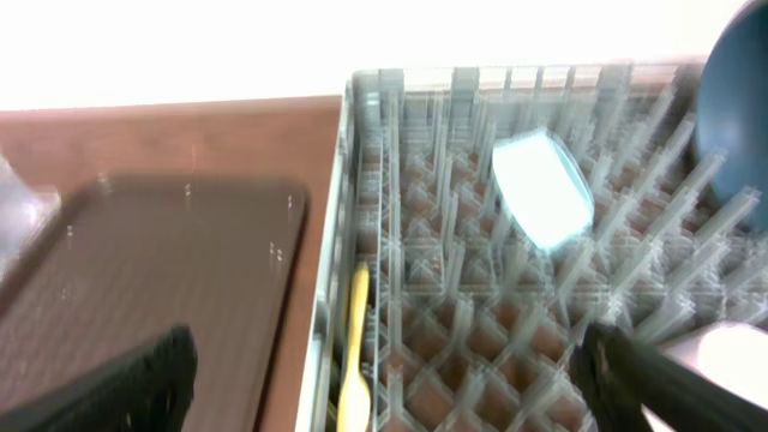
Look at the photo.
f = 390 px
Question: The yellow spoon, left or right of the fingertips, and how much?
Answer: left 0.020 m

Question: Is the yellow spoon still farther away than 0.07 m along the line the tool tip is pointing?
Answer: yes

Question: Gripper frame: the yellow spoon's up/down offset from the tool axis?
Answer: down 0.179 m

